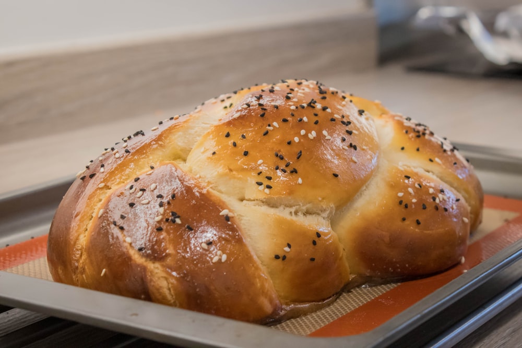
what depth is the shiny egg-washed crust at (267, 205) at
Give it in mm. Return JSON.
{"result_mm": 536}
